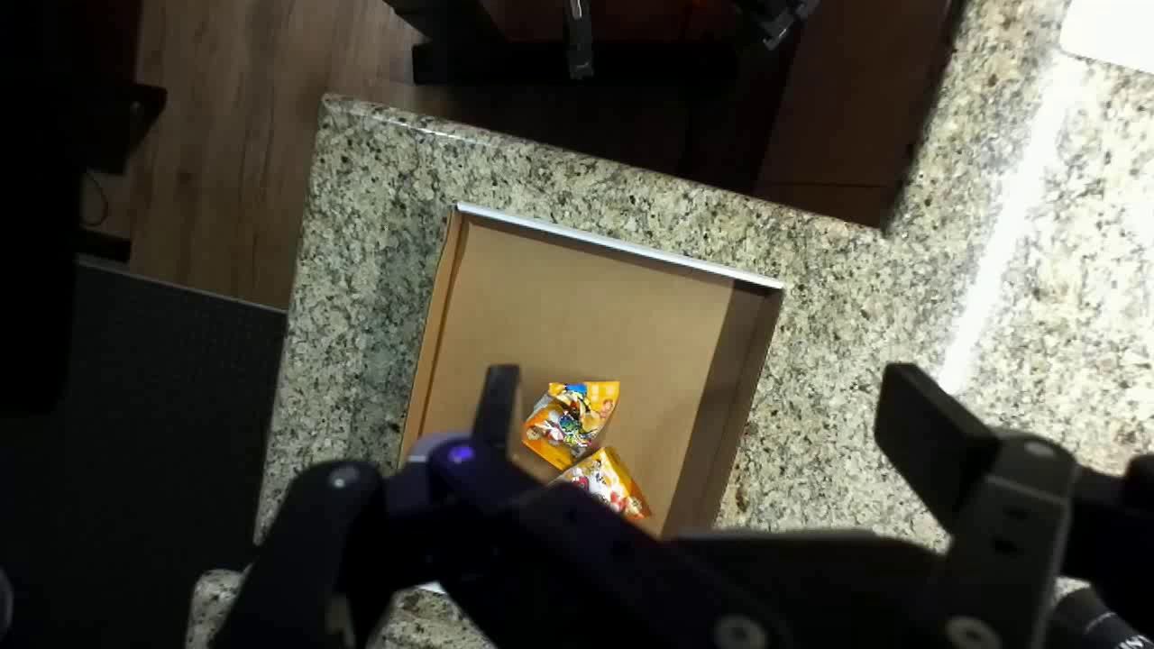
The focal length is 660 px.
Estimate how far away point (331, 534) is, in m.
0.09
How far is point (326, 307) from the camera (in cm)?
68.9
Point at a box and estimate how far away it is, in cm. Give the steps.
Pixel: (571, 303)
Edge pixels: (424, 333), (747, 415)
Span in the image = √((747 - 424)² + (415 - 333)²) = 333 px
Actual span ≈ 33.5 cm
Distance from the camera = focal length · actual span / span in the image = 660 · 33.5 / 333 = 66.4 cm
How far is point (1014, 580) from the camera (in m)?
0.08
